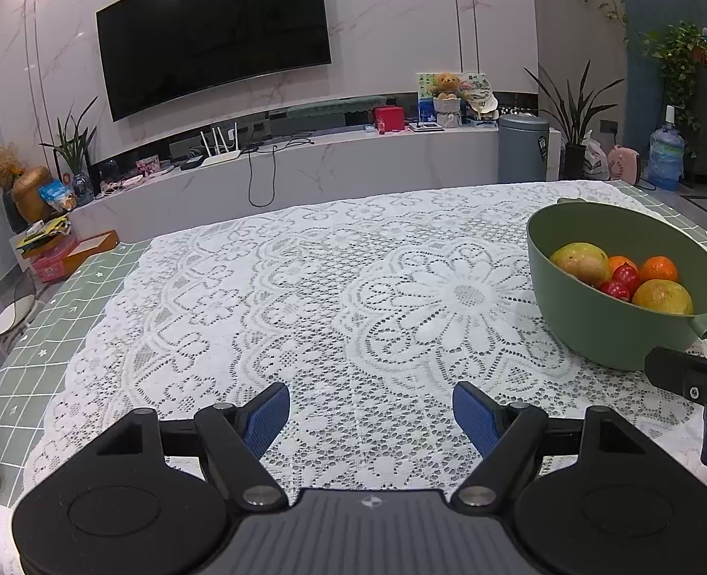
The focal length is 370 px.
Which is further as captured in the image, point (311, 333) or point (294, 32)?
point (294, 32)

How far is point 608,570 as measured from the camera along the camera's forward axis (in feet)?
0.104

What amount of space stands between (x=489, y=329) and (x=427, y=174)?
159.7 cm

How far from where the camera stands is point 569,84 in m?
1.691

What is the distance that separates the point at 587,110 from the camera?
1605 millimetres

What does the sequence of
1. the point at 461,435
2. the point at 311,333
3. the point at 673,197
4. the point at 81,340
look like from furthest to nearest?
the point at 673,197
the point at 81,340
the point at 311,333
the point at 461,435

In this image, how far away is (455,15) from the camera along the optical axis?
1.526 metres

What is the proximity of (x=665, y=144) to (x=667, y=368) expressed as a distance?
2.582m

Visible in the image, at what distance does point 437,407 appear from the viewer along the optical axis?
24.7 cm

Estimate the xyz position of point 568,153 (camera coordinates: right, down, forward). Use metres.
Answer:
(1.222, -0.789, 1.751)

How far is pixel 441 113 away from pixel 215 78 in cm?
118.7

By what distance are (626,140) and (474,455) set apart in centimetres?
270.8

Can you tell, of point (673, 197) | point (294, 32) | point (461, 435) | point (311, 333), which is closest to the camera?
point (461, 435)

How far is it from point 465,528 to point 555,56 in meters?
2.422

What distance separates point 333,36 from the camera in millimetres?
1561

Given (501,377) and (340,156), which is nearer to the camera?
(501,377)

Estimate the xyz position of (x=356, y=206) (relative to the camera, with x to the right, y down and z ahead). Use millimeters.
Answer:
(5, -131, 588)

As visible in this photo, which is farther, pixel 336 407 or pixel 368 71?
pixel 368 71

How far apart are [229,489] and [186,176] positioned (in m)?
1.875

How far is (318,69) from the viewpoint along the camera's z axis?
5.436ft

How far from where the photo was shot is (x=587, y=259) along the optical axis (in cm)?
28.1

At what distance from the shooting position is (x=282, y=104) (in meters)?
1.745

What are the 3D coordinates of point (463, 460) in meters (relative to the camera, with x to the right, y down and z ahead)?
(0.069, 0.110, 0.207)
